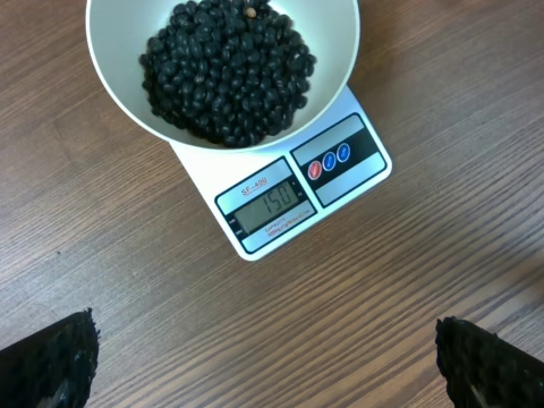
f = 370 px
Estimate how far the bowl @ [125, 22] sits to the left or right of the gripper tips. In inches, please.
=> Relative to the jaws, the side-to-side position of the bowl @ [125, 22] is 4.1 inches to the left.
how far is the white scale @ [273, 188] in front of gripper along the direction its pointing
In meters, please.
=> Counting only the direction the gripper points, the white scale @ [273, 188] is ahead of the jaw tips by 0.208 meters.
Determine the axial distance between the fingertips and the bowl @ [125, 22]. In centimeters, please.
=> Looking down the gripper's axis, the fingertips are behind the bowl @ [125, 22] by 21.1 centimeters.
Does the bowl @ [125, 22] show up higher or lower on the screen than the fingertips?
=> The bowl @ [125, 22] is higher in the picture.
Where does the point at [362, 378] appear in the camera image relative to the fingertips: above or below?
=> The point at [362, 378] appears below the fingertips in the camera image.
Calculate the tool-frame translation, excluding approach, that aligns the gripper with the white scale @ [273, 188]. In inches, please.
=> To line the gripper up with the white scale @ [273, 188] in its own frame, it should move 0.1 inches to the left and 1.9 inches down.
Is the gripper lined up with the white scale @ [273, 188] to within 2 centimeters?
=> No.
